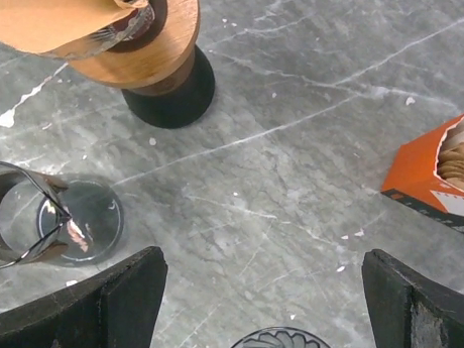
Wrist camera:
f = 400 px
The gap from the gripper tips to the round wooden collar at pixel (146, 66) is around 6.8 inches.
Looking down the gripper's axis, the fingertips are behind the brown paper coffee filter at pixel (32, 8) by 3.9 inches.
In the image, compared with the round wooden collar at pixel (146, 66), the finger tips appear lower.
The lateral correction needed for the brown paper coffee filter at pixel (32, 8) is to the left.
